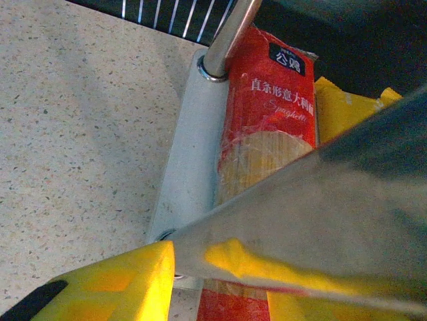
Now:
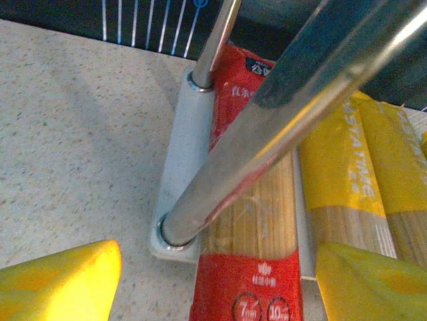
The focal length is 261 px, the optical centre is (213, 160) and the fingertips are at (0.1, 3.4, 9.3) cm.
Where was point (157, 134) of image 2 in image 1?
[171, 134]
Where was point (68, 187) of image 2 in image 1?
[65, 190]
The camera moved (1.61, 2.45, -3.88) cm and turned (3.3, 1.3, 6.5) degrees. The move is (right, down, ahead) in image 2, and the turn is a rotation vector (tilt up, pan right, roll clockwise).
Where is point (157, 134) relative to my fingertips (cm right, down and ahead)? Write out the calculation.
Same point in image 1: (171, 134)
Lens distortion: small
With the camera's turn undone = (171, 134) rotated by (-3.3, -1.3, -6.5) degrees = (163, 154)
Disparity in y = 154 − 134 = 20 px
Pixels from centre = 154 − 160 = -6 px
Depth = (focal length × move down − pixels from centre × move ahead) / disparity = (261 × 2.45 − (-6) × (-3.88)) / 20 = (639.45 − 23.28) / 20 = 616.17 / 20 = 30.8 cm
Right of the camera = (x − centre x) × depth / focal length = (157 − 213) × 30.8 / 261 = -6.6 cm
Down from the camera = (y − centre y) × depth / focal length = (134 − 160) × 30.8 / 261 = -3.1 cm
From the fingertips = (right, down, depth) − fingertips = (-6.6, -3.1, 30.8) − (0.1, 3.4, 9.3) = (-6.7, -6.5, 21.5) cm
Between the fingers? no
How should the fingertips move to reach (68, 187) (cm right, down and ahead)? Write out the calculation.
Same point in image 1: (65, 190)
Lens distortion: small
With the camera's turn undone = (65, 190) rotated by (-3.3, -1.3, -6.5) degrees = (61, 223)
Disparity in y = 223 − 187 = 36 px
Pixels from centre = 223 − 160 = 63 px
Depth = (focal length × move down − pixels from centre × move ahead) / disparity = (261 × 2.45 − 63 × (-3.88)) / 36 = (639.45 − (-244.44)) / 36 = 883.89 / 36 = 24.6 cm
Right of the camera ≈ -13.9 cm
Down from the camera ≈ 2.6 cm
From the fingertips = (right, down, depth) − fingertips = (-13.9, 2.6, 24.6) − (0.1, 3.4, 9.3) = (-14.0, -0.8, 15.3) cm
Between the fingers? no
